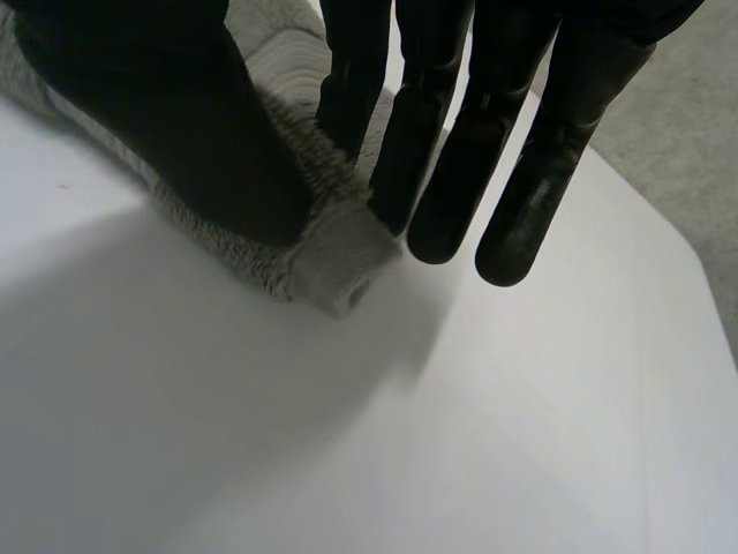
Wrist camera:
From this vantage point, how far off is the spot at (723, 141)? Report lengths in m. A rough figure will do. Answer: 0.54 m.
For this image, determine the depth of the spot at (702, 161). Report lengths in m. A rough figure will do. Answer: 0.56 m.
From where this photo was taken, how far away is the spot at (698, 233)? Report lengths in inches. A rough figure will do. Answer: 23 in.
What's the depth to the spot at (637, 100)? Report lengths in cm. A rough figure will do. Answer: 56 cm.
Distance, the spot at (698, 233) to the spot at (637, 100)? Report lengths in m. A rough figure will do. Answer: 0.19 m.
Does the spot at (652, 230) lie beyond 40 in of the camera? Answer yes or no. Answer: No.
